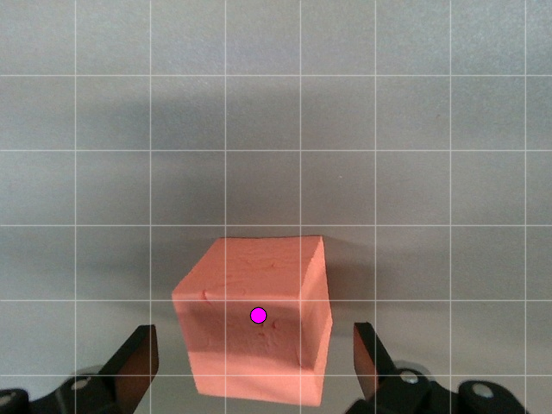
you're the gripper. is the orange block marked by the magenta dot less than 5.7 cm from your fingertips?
yep
